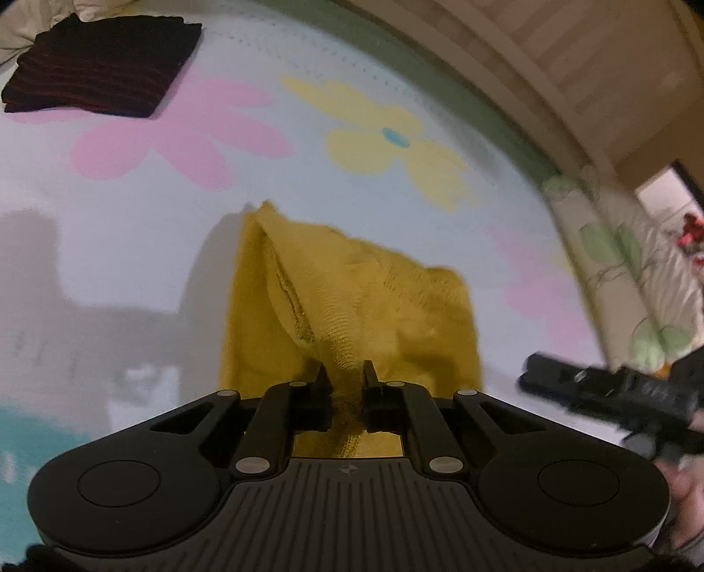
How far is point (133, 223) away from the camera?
7.17 inches

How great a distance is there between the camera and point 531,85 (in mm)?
779

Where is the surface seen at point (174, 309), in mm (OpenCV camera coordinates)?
(-104, 8, 176)

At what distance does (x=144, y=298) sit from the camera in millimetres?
168

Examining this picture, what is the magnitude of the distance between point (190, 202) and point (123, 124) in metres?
0.114

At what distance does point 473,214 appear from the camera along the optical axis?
454 millimetres

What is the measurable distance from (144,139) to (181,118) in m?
0.048

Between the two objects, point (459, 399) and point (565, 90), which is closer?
point (459, 399)

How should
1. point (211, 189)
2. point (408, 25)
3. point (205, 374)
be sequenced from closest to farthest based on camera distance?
point (205, 374) < point (211, 189) < point (408, 25)

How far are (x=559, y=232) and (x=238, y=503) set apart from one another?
0.880 meters

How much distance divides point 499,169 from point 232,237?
25.69 inches

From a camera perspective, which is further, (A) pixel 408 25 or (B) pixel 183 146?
(A) pixel 408 25

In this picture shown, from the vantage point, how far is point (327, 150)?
332mm

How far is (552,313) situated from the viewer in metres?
0.469

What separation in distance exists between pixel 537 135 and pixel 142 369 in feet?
4.130

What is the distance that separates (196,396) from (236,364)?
1.19 inches

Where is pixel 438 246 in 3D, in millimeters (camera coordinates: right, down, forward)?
(101, -55, 359)

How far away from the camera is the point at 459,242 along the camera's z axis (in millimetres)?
390

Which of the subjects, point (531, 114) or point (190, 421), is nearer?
point (190, 421)

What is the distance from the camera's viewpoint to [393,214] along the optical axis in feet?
1.119

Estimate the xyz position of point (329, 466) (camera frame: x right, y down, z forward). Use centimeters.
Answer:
(-0.4, 3.5, 6.1)

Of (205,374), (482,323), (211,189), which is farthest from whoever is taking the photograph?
(482,323)

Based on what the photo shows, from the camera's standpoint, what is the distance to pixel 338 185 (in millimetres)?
313
